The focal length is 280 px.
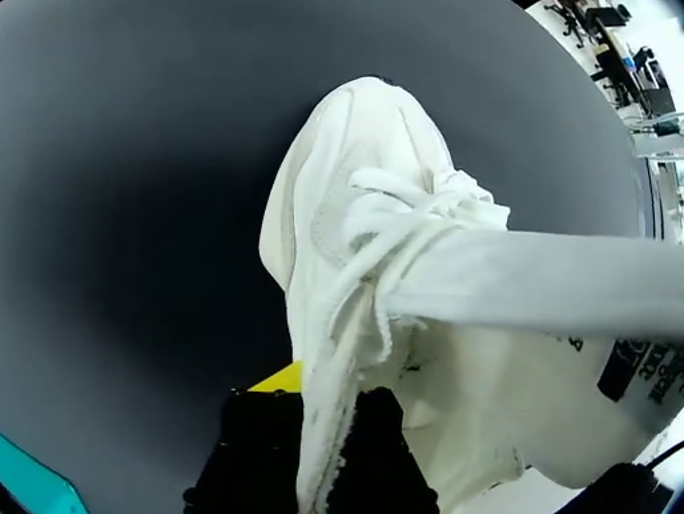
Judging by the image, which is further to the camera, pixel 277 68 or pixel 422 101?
pixel 422 101

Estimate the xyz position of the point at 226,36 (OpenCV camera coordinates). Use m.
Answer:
(-0.077, -0.158, 0.142)

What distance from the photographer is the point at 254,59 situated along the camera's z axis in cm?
14.8

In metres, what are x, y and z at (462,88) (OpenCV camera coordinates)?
(0.106, -0.141, 0.192)

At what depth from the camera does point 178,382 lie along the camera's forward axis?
0.464 ft

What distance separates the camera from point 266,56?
151mm

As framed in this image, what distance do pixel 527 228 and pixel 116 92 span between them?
0.345m

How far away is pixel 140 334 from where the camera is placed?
0.134 meters

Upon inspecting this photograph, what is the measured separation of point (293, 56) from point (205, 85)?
0.063 m

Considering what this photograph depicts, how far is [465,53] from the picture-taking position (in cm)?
19.5

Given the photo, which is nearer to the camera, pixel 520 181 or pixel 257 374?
pixel 257 374

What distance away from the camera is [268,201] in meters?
0.142

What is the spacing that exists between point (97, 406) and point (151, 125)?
0.203 meters

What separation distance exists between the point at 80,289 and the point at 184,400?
3.98 inches

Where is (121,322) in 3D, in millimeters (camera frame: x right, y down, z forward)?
(-135, 42, 131)

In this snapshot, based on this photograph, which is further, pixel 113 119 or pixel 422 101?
pixel 422 101

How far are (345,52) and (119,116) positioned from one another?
0.542 feet

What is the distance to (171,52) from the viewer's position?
0.131m

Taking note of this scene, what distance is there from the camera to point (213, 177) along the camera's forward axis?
145 millimetres

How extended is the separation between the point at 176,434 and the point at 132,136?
0.204 metres

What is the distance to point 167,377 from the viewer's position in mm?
139
